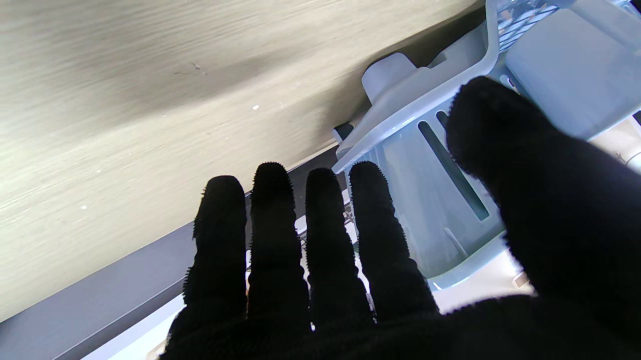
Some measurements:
Could you estimate how far the spot at pixel (x=491, y=216) is from the camera?
[1] 120 millimeters
[2] 227 millimeters
-> [2] 227 millimeters
Camera-to-spot at pixel (x=548, y=115) range?
[1] 243 millimeters
[2] 502 millimeters
-> [1] 243 millimeters
Note to self: check how much farther the spot at pixel (x=135, y=314) is from the camera than the spot at pixel (x=93, y=251).
[1] 372 millimeters
[2] 204 millimeters
[3] 677 millimeters
[4] 1234 millimeters
-> [2] 204 millimeters
Compare the spot at pixel (x=15, y=130) with the spot at pixel (x=495, y=234): which one is closer to the camera?
[1] the spot at pixel (x=495, y=234)
[2] the spot at pixel (x=15, y=130)
-> [2] the spot at pixel (x=15, y=130)
Compute the depth of the spot at pixel (x=421, y=247) in camera coordinates.
[1] 240 millimeters
[2] 160 millimeters
-> [1] 240 millimeters
